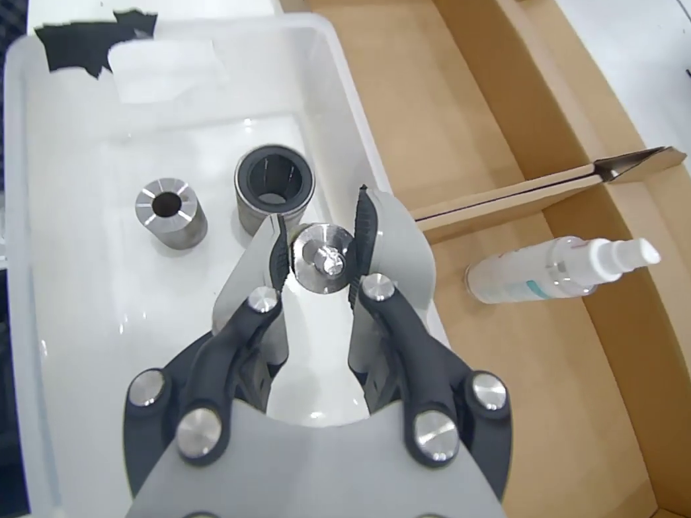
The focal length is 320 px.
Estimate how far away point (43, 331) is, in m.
0.139
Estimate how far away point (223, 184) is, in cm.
26.8
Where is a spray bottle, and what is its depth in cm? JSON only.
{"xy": [555, 270], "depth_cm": 19.6}
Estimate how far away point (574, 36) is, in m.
0.461
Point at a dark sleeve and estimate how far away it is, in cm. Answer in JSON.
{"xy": [272, 192], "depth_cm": 24.1}
